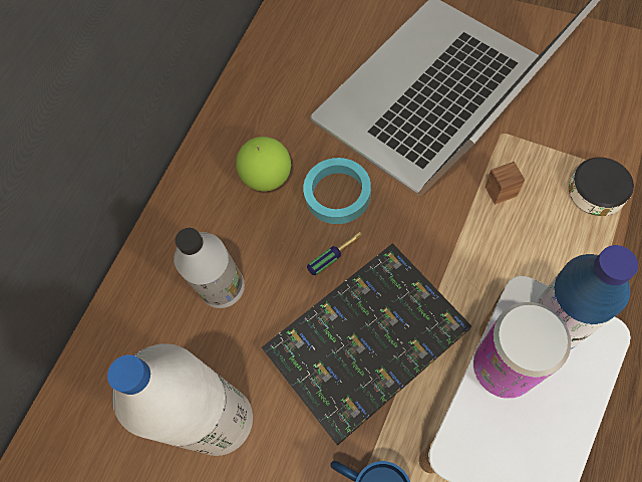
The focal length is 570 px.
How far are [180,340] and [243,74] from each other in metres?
0.469

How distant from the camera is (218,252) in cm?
72.4

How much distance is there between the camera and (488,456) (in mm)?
563

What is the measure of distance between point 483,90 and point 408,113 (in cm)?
13.0

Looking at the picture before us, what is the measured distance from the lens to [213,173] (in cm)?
92.3

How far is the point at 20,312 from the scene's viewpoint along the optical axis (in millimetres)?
734

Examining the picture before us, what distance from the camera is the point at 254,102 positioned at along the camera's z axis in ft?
3.192

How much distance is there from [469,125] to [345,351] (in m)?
0.414

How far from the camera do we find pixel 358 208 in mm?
848

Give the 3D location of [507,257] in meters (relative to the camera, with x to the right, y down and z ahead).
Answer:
(0.270, 0.024, 0.821)

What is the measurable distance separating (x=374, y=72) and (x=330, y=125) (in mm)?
127

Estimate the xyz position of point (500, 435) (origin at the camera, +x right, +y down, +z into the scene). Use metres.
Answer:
(0.180, 0.195, 0.570)

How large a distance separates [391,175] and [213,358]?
0.377m

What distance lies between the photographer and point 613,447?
135.2cm

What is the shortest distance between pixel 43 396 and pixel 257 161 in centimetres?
43.3

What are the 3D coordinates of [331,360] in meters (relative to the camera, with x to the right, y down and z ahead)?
(0.014, 0.159, 0.764)

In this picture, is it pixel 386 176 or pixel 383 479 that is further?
pixel 386 176

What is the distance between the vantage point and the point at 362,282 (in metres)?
0.805

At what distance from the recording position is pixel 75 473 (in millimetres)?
754
